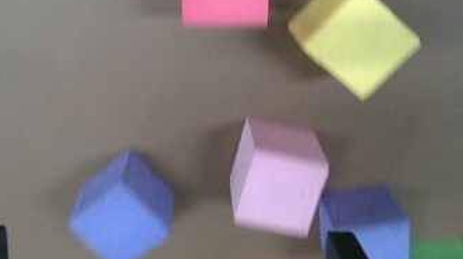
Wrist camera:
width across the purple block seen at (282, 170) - 7.8 centimetres
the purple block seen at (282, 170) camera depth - 41.3 centimetres
